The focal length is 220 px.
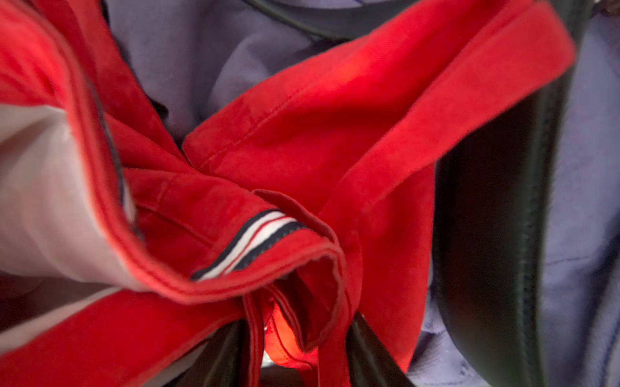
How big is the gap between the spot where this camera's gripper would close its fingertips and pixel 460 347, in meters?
0.107

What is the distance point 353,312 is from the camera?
84mm

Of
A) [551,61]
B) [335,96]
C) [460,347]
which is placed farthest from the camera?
[460,347]

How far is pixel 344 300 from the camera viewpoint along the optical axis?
82 mm

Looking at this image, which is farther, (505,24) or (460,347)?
(460,347)

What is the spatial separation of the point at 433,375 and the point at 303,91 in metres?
0.183

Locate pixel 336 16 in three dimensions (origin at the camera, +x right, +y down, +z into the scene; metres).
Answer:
(0.017, -0.078, 0.101)

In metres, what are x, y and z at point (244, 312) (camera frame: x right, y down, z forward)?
(-0.021, 0.041, 0.082)

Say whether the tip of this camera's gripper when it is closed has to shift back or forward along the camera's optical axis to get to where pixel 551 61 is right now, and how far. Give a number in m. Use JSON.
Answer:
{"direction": "back", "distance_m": 0.035}

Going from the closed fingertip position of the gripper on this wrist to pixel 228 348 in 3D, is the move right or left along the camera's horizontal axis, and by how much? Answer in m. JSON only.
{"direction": "left", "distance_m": 0.023}

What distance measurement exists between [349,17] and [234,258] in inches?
4.35

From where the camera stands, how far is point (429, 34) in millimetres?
77

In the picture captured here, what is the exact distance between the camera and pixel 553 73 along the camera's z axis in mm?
61

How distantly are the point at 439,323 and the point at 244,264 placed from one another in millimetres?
138

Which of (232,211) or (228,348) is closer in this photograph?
(228,348)

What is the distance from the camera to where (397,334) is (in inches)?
4.66

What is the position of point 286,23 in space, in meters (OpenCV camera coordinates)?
(-0.006, -0.077, 0.104)

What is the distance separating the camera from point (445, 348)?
14.2cm

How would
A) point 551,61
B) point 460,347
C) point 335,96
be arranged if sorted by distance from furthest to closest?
point 460,347
point 335,96
point 551,61

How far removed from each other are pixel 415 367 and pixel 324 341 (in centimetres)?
10.6

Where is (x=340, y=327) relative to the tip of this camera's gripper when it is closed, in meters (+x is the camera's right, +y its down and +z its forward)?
(0.015, -0.004, -0.013)

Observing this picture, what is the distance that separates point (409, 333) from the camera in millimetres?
120

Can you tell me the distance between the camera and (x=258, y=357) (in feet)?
0.285

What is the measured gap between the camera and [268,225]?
0.084m

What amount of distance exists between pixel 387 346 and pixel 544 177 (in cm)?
10.1

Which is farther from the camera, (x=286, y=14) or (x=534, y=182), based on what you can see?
(x=286, y=14)

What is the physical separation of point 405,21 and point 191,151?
10.9 centimetres
